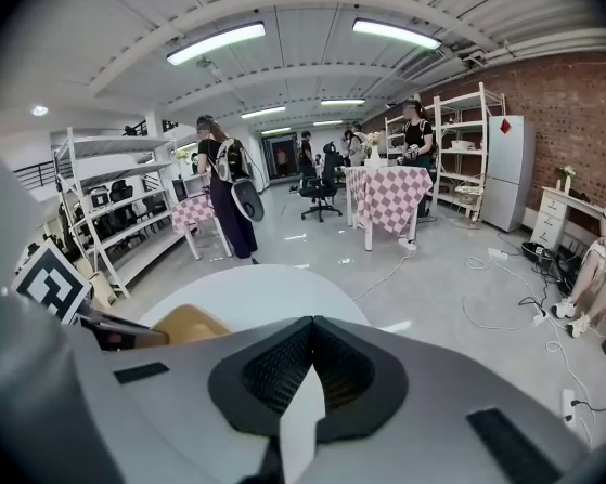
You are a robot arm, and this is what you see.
1. Guess how far the spot at pixel (247, 130) is from the lens.
about 4.8 meters
2. Tell me if the container near (189, 322) is farther away than the table near (261, 285). Write 1 for yes and 0 for no.
0
3. what depth is the spot at pixel (424, 192) at
about 1.2 meters
4. Who is nearer to the camera, the spot at pixel (217, 237) or the spot at pixel (378, 301)?
the spot at pixel (378, 301)
5. Farther one, the spot at pixel (306, 234) or the spot at pixel (168, 198)?
the spot at pixel (168, 198)
6. From the camera, how far is the spot at pixel (451, 214)?
about 2.0 meters
